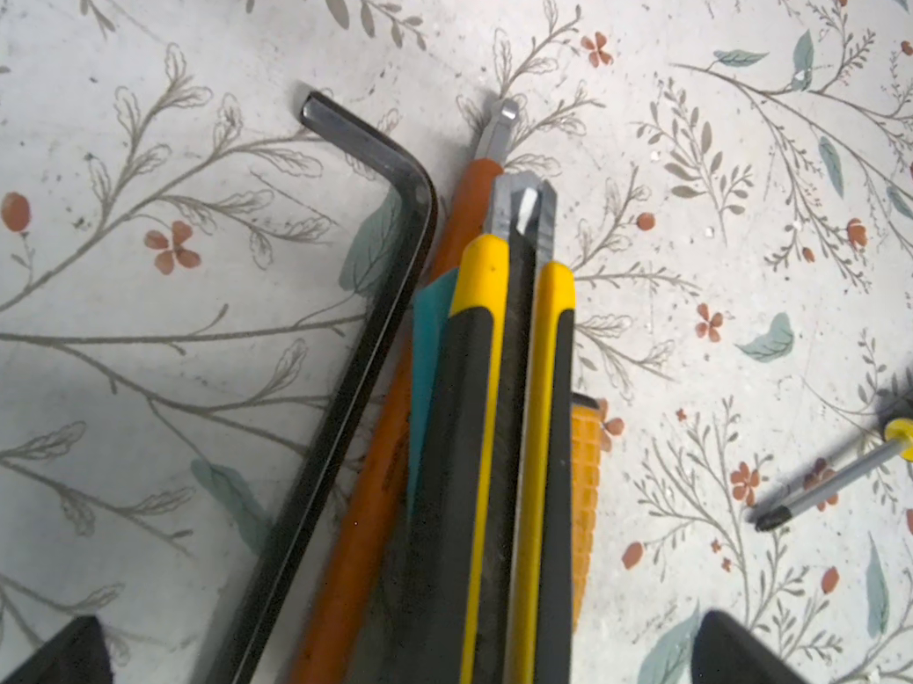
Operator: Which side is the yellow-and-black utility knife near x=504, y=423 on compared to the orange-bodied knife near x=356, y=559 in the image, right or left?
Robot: right
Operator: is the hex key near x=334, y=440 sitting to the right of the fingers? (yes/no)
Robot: no
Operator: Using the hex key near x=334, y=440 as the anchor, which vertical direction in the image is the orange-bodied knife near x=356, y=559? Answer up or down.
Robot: down
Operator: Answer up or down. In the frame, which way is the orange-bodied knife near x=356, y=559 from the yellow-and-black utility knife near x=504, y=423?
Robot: down
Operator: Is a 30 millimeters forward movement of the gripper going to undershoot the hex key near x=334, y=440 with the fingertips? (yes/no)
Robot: yes
